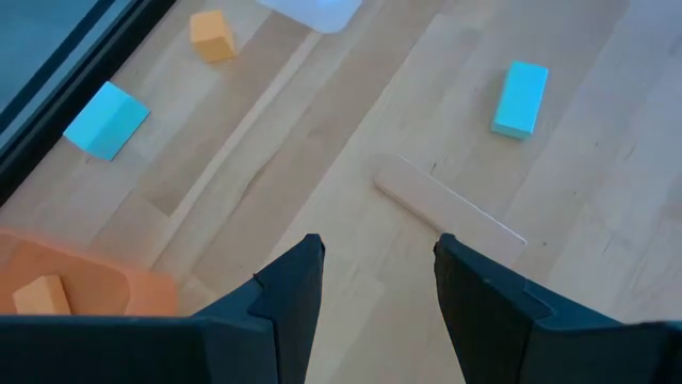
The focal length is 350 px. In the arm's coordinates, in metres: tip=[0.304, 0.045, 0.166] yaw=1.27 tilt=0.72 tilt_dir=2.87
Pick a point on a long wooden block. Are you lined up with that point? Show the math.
Long wooden block: pixel (448, 208)
Where the gripper would land if lowered straight down: (365, 300)
Offset right in the picture ~ 0.067 m
Offset up in the picture ~ 0.068 m
Picture right, in the arm's axes = (cos(yaw), sin(yaw)) = (cos(1.27), sin(1.27)) = (0.296, 0.955)
Picture up, in the arm's axes = (-sin(yaw), cos(yaw)) = (-0.955, 0.296)
Move = offset right * picture right + offset up * picture up = 0.067 * (0.296, 0.955) + 0.068 * (-0.955, 0.296) = (-0.045, 0.084) m
Target = tip + move = (0.304, 0.045) + (-0.045, 0.084) = (0.259, 0.129) m
Distance to move = sqrt((-0.045)**2 + 0.084**2) = 0.095 m
Lined up (within 0.02 m)? 0.095 >= 0.02, so no
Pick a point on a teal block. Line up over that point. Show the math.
Teal block: pixel (520, 98)
Where the gripper would land if lowered straight down: (365, 300)
Offset right in the picture ~ 0.130 m
Offset up in the picture ~ 0.152 m
Picture right, in the arm's axes = (cos(yaw), sin(yaw)) = (cos(1.27), sin(1.27)) = (0.296, 0.955)
Picture up, in the arm's axes = (-sin(yaw), cos(yaw)) = (-0.955, 0.296)
Move = offset right * picture right + offset up * picture up = 0.130 * (0.296, 0.955) + 0.152 * (-0.955, 0.296) = (-0.107, 0.169) m
Target = tip + move = (0.304, 0.045) + (-0.107, 0.169) = (0.197, 0.214) m
Distance to move = sqrt((-0.107)**2 + 0.169**2) = 0.200 m
Lined up before the move (within 0.02 m)? 0.200 >= 0.02, so no
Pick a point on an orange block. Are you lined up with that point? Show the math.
Orange block: pixel (43, 293)
Where the gripper would land if lowered straight down: (365, 300)
Offset right in the picture ~ -0.257 m
Offset up in the picture ~ 0.006 m
Picture right, in the arm's axes = (cos(yaw), sin(yaw)) = (cos(1.27), sin(1.27)) = (0.296, 0.955)
Picture up, in the arm's axes = (-sin(yaw), cos(yaw)) = (-0.955, 0.296)
Move = offset right * picture right + offset up * picture up = -0.257 * (0.296, 0.955) + 0.006 * (-0.955, 0.296) = (-0.082, -0.244) m
Target = tip + move = (0.304, 0.045) + (-0.082, -0.244) = (0.222, -0.199) m
Distance to move = sqrt((-0.082)**2 + (-0.244)**2) = 0.257 m
Lined up (within 0.02 m)? 0.257 >= 0.02, so no
